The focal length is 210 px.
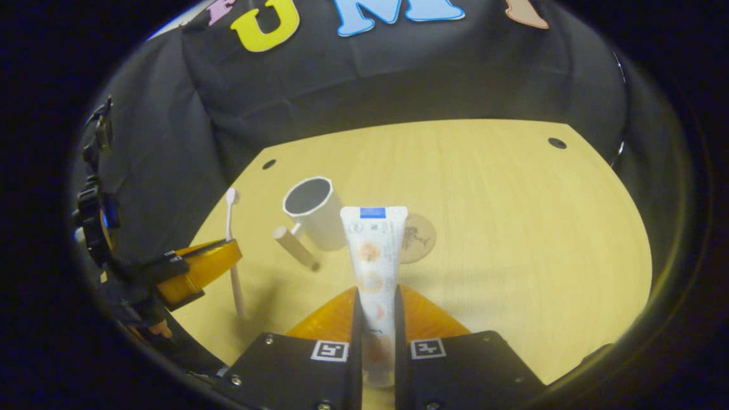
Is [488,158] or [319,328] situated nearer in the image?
[319,328]

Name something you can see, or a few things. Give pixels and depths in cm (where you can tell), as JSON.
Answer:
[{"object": "toothbrush", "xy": [237, 288]}, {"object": "dark rig", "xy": [95, 217]}, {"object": "white toothpaste tube", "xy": [372, 255], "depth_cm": 11.7}, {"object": "cup", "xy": [315, 214], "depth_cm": 24.7}]

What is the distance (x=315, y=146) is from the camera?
624 millimetres

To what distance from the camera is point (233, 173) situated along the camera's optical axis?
94.9 centimetres

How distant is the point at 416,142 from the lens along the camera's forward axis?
19.01 inches

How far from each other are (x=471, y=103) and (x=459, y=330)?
59.8 centimetres

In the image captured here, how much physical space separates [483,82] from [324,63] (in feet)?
1.53

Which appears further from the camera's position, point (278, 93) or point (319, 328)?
point (278, 93)

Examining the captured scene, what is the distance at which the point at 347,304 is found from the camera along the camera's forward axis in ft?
0.38

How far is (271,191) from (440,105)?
536mm

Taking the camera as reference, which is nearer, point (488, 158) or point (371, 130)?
point (488, 158)

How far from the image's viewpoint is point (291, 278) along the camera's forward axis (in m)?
0.29

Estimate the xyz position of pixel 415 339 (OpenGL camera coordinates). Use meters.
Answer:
(0.023, -0.072, -0.074)

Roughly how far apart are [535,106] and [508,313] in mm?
602

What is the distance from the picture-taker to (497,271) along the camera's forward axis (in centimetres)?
21.3

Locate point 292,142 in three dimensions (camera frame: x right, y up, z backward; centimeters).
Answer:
(-27.6, 27.1, -71.6)

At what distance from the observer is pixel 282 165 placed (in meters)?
0.58

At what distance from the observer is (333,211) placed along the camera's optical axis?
265mm
